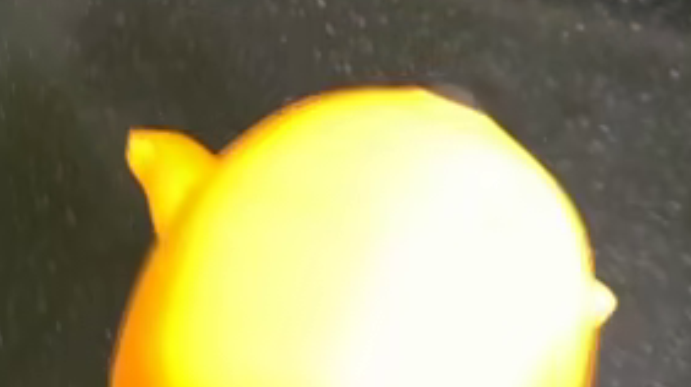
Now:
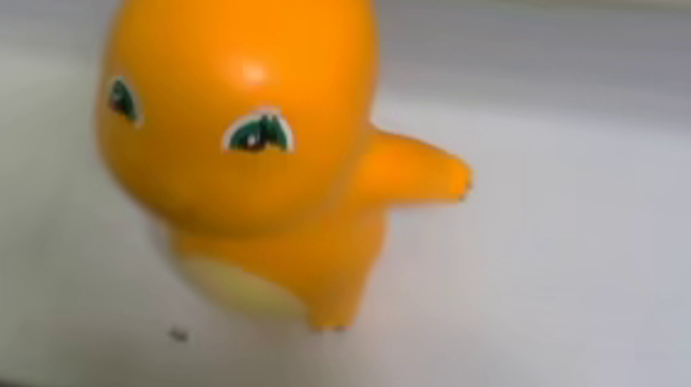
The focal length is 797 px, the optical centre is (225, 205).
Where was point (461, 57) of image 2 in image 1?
out of view
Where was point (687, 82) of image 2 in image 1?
out of view
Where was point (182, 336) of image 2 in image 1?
out of view
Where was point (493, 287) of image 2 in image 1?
out of view
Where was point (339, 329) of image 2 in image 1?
out of view
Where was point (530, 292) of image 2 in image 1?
out of view
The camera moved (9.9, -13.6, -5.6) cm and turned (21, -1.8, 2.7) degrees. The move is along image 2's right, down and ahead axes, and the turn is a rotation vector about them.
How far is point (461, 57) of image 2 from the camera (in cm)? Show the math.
Same point in image 1: out of view, so can't triangulate
Depth by eye ≈ 30.2 cm
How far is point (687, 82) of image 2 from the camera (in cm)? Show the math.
Same point in image 1: out of view, so can't triangulate
Depth by eye ≈ 28.5 cm
